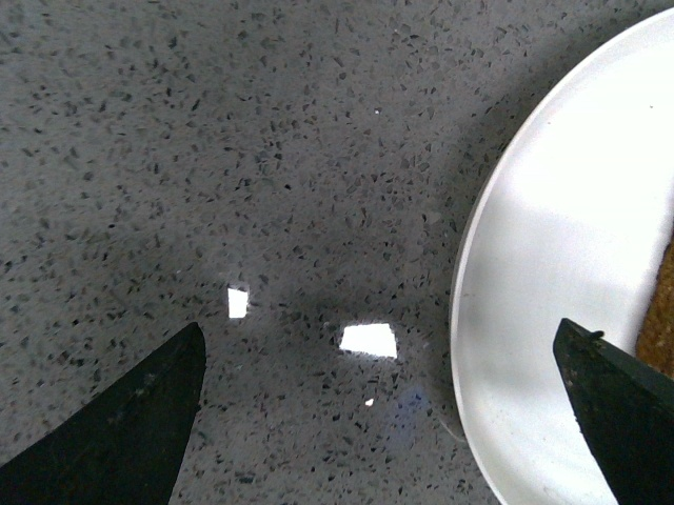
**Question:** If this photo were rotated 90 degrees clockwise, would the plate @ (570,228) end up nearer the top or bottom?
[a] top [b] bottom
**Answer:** b

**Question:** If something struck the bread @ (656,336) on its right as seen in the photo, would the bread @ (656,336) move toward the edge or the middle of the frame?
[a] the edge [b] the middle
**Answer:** b

